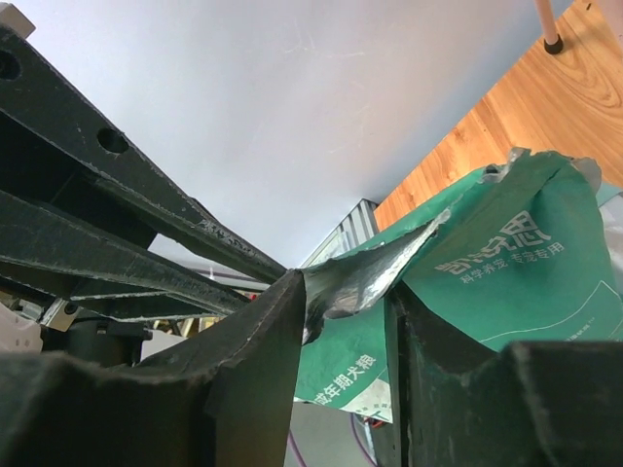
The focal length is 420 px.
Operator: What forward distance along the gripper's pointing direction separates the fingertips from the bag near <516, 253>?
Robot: 0.006 m
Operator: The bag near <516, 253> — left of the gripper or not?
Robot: no
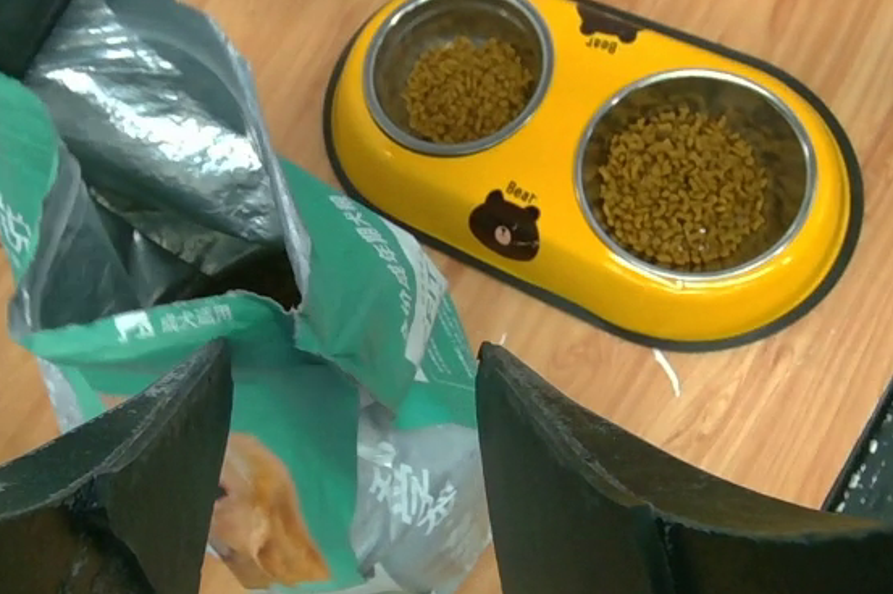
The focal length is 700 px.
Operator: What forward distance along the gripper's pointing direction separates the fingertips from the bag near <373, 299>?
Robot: 0.034 m
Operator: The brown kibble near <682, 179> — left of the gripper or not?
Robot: no
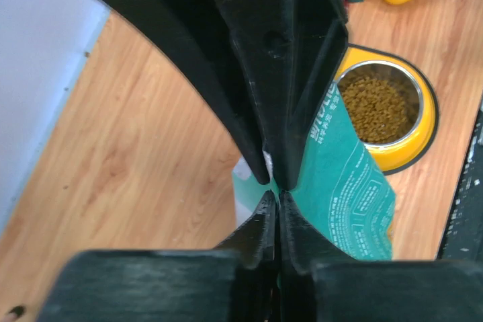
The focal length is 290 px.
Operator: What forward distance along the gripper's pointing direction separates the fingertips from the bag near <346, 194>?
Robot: 0.037 m
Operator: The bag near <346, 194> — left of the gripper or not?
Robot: no
